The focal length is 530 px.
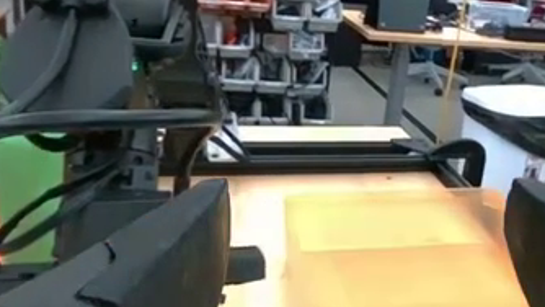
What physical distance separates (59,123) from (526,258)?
22.1 centimetres

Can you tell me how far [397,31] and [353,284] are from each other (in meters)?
2.037

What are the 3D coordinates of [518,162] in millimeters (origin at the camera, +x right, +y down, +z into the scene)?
(978, 37, 2030)

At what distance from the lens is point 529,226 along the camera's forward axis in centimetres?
9.1

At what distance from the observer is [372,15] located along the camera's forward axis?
7.816 ft

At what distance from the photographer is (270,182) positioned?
0.736 m

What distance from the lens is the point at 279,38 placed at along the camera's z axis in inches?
94.73

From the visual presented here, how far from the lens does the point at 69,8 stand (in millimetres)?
276

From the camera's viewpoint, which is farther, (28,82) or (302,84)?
(302,84)

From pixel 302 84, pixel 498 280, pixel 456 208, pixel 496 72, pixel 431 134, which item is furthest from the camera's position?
pixel 496 72

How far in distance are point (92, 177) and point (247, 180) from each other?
430 millimetres

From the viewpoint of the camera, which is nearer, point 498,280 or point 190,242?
point 190,242

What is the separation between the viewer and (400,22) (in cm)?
237.3

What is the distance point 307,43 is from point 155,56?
213.2cm

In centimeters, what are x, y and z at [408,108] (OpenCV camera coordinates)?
(96.7, -31.8, 364.9)

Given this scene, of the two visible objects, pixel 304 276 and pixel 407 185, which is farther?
pixel 407 185

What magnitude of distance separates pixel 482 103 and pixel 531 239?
2112mm

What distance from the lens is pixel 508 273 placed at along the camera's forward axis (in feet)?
1.820

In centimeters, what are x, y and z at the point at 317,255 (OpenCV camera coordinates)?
(4.9, 10.8, 57.1)

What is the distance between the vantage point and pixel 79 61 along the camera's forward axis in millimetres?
270

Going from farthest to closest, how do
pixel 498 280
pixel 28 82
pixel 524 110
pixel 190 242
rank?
pixel 524 110, pixel 498 280, pixel 28 82, pixel 190 242

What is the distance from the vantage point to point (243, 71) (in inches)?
96.22

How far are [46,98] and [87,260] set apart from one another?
21.3cm
